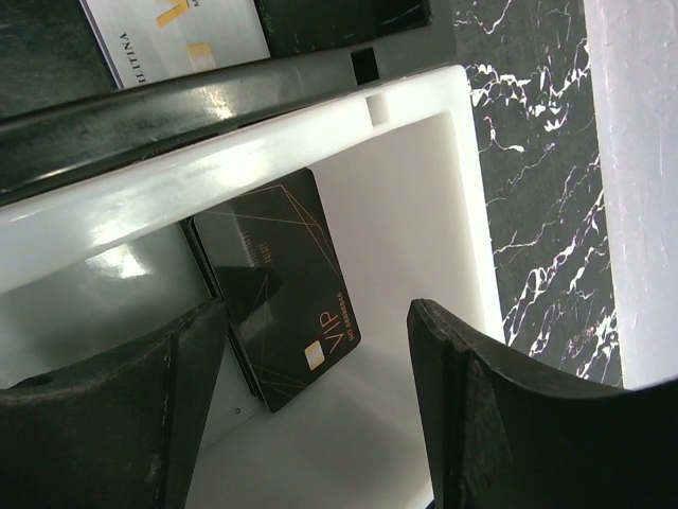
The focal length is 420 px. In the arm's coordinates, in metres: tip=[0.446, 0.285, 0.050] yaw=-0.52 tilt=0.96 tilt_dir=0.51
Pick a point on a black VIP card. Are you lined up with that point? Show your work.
Black VIP card: at (281, 286)
Where the gripper would land if it went straight down: (284, 295)
Error right in the picture ~ -0.001 m
Error up in the picture ~ 0.004 m
Picture right, in the arm's axes = (cos(yaw), sin(yaw)) = (cos(-0.52), sin(-0.52)) = (0.868, -0.497)
Picture up, in the arm's axes = (-sin(yaw), cos(yaw)) = (0.497, 0.868)
Move = error right * picture right + error up * picture up = -0.001 * (0.868, -0.497) + 0.004 * (0.497, 0.868) = (0.001, 0.004) m
Goal = tip + move = (0.446, 0.285) + (0.001, 0.004) = (0.447, 0.289) m
Length of the move = sqrt(0.001**2 + 0.004**2) = 0.004 m
Lined up (within 0.02 m)? 0.004 < 0.02, so yes
